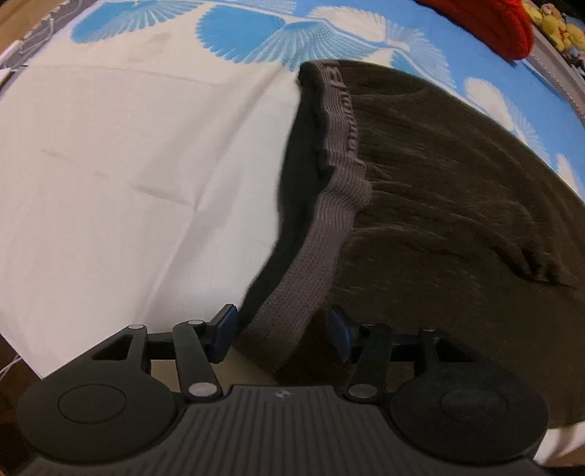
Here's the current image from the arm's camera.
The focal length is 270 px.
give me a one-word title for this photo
Laundry
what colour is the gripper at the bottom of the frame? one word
Black
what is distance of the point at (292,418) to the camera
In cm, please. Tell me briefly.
5.2 centimetres from the camera.
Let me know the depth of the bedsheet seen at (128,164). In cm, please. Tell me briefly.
Looks like 22.5 centimetres.
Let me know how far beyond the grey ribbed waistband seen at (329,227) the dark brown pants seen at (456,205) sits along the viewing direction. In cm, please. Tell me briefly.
by 5.7 centimetres
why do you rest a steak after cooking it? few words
So it keeps its juices
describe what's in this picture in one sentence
A dark brownish garment with a grey band lies on a white and blue patterned sheet, with a black gripper's fingers at the bottom edge.
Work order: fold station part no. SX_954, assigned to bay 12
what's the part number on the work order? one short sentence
The part number is SX_954.
